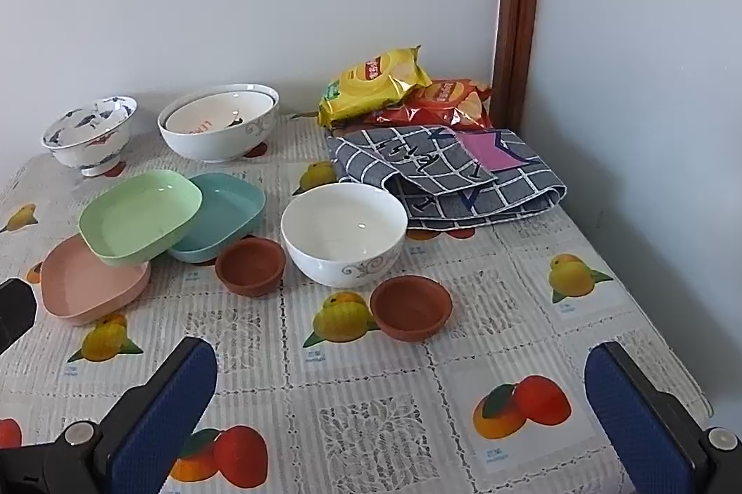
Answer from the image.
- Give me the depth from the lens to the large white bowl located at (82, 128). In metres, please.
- I'd say 0.609 m.
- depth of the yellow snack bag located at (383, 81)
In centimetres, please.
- Its depth is about 63.6 cm.
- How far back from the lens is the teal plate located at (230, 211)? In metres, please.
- Looks like 0.511 m.
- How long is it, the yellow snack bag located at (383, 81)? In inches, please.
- Roughly 6.5 in at its longest.
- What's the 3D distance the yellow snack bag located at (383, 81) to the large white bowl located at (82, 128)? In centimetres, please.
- About 54.6 cm apart.
